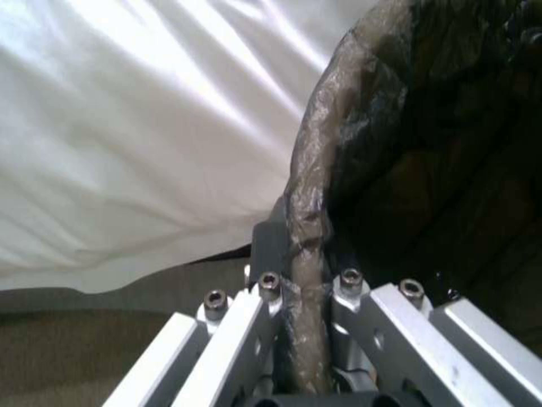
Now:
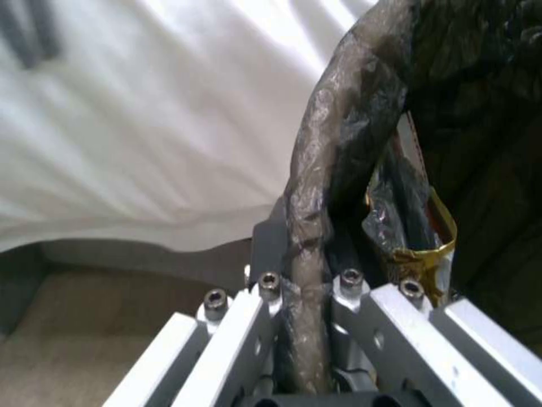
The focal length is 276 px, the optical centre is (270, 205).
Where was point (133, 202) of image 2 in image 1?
[24, 250]
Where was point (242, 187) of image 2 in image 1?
[149, 222]
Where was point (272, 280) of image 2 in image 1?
on the gripper
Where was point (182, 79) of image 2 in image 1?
[52, 113]
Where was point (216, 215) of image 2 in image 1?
[127, 253]
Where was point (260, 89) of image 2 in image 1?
[146, 118]
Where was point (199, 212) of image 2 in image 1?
[105, 252]
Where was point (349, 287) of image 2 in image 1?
on the gripper
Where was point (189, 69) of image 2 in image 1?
[58, 101]
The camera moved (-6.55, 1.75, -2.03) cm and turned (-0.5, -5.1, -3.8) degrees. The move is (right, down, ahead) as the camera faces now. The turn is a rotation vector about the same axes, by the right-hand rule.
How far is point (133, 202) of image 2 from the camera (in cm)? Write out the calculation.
Same point in image 1: (24, 250)
Lens distortion: small, but non-square pixels can throw off triangulation
Estimated depth: about 30.9 cm
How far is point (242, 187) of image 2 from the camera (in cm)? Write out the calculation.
Same point in image 1: (149, 222)
Lens distortion: small
Without the rotation = (149, 222) rotated by (0.5, 5.1, 3.8) degrees = (177, 212)
Shift in x = 177 - 242 = -65 px
Pixels from centre = 177 - 270 = -93 px
Depth = (focal length * move right - pixels from centre * move ahead) / shift = (276 * (-6.55) - (-93) * (-2.03)) / (-65) = (-1807.8 - 188.79) / (-65) = -1996.59 / (-65) = 30.7 cm
